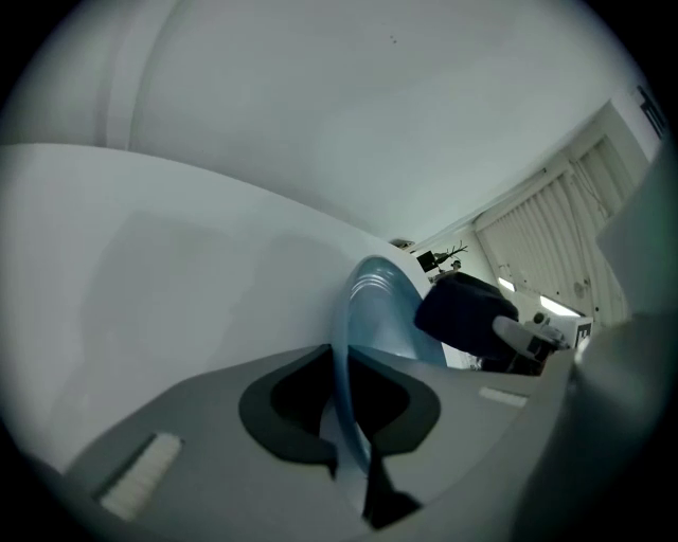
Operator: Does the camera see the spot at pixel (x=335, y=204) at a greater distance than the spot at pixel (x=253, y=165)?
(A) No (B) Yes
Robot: B
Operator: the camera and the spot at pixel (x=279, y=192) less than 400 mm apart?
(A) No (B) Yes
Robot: B
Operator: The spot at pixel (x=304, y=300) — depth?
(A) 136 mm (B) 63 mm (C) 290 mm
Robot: A
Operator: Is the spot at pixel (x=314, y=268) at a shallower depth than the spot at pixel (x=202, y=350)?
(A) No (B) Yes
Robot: A
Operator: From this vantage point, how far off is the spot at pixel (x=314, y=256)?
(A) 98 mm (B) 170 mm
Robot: B
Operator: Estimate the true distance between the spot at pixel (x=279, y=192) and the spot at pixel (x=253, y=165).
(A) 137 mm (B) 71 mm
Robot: B
